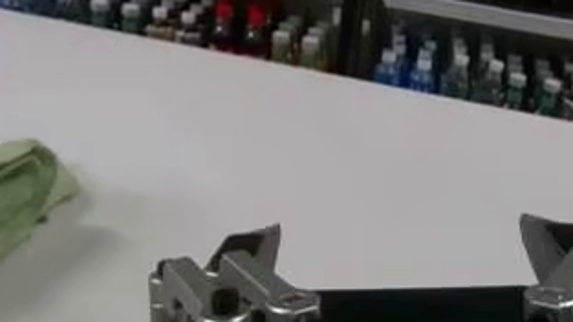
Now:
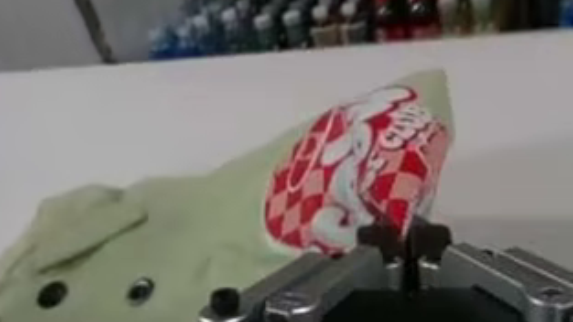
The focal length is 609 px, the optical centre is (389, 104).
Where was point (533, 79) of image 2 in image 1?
[304, 105]
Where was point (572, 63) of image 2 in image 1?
[337, 101]
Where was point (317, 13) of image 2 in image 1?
[157, 13]
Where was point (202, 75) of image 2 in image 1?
[24, 30]
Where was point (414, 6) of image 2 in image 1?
[250, 33]
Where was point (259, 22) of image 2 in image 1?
[95, 4]
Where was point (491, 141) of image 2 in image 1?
[254, 139]
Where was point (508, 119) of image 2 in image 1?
[273, 128]
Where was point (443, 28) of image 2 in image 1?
[270, 60]
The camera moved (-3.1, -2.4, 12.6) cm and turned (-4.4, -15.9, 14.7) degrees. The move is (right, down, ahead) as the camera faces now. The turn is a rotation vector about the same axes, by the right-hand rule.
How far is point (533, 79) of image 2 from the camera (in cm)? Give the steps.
Match in image 1: (304, 105)
Lens distortion: small
With the camera's turn undone = (304, 105) rotated by (4.4, 15.9, -14.7) degrees = (469, 58)
Parallax in x = 469 − 533 = -64 px
Pixels from centre = 469 − 389 = 80 px
Depth = (focal length × move right − pixels from centre × move ahead) / parallax = (609 × (-3.1) − 80 × 12.6) / (-64) = (-1887.9 − 1008) / (-64) = -2895.9 / (-64) = 45.2 cm
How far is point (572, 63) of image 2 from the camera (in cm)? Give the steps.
Match in image 1: (337, 101)
Lens distortion: small
With the camera's turn undone = (337, 101) rotated by (4.4, 15.9, -14.7) degrees = (501, 46)
Parallax in x = 501 − 572 = -71 px
Pixels from centre = 501 − 389 = 112 px
Depth = (focal length × move right − pixels from centre × move ahead) / parallax = (609 × (-3.1) − 112 × 12.6) / (-71) = (-1887.9 − 1411.2) / (-71) = -3299.1 / (-71) = 46.5 cm
